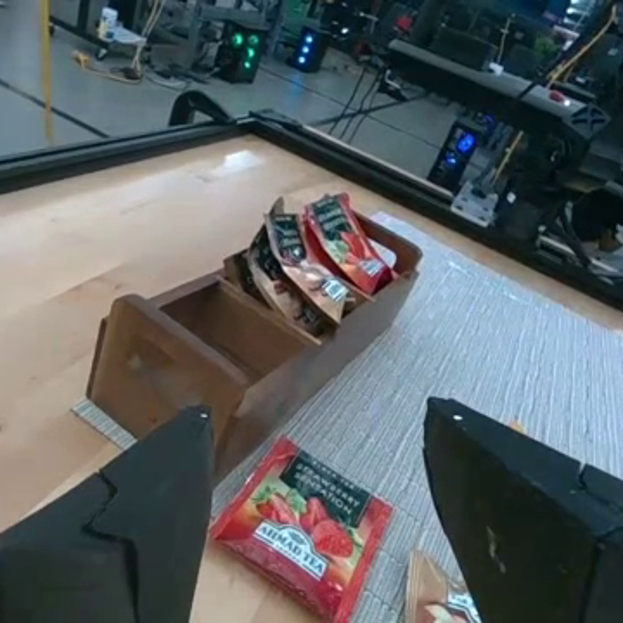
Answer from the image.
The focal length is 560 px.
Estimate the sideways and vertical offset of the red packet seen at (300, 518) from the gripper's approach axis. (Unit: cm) It's 0.6 cm to the right and 11.6 cm down in the gripper's frame.
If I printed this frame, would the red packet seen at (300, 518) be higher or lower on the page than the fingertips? The red packet seen at (300, 518) is lower in the frame.
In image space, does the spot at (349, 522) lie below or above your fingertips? In the shot, the spot at (349, 522) is below the fingertips.
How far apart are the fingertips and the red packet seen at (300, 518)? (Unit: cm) 15.9 cm in a straight line.
